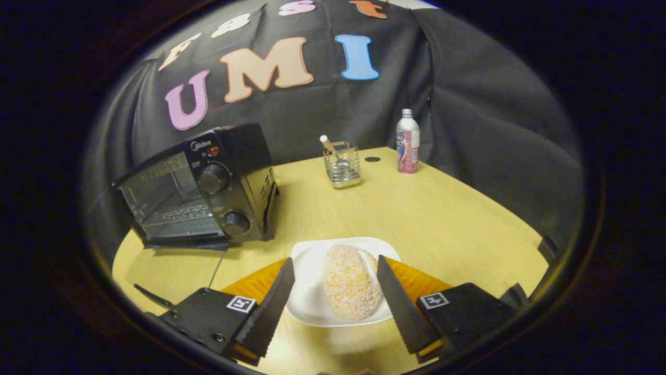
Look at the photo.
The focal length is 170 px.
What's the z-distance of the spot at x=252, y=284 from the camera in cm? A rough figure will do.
9

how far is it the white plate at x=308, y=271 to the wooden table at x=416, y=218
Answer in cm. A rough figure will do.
20

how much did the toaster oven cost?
i can't tell what the toaster oven cost from a photo.

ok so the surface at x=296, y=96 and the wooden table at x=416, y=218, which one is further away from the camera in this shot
surface at x=296, y=96

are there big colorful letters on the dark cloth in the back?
yes, there are colorful letters stuck on the dark cloth.

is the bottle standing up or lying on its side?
the bottle is standing upright.

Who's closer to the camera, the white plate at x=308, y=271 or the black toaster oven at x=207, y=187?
black toaster oven

